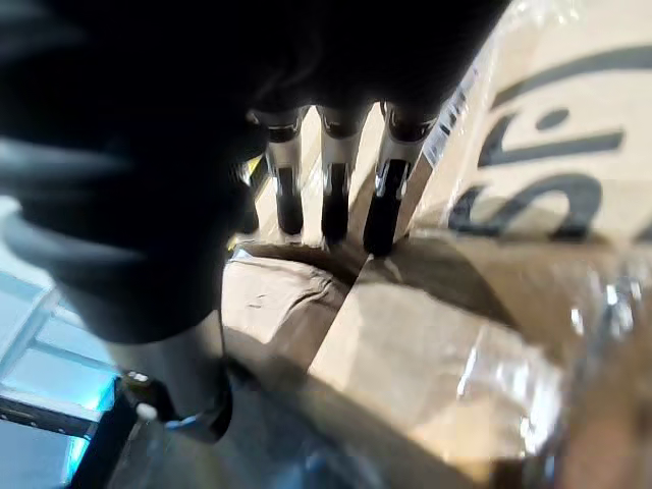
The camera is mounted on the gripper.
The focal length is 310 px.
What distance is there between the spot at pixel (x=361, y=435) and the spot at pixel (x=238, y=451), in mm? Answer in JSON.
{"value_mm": 48}
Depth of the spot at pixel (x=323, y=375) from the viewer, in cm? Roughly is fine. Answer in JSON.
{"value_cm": 9}
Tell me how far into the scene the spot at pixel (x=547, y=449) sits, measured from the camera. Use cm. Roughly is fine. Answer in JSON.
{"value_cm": 8}
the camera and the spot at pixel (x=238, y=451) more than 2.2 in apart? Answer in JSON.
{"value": true}
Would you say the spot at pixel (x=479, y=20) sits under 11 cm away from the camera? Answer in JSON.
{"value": true}
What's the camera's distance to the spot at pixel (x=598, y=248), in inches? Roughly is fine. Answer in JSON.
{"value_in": 4}
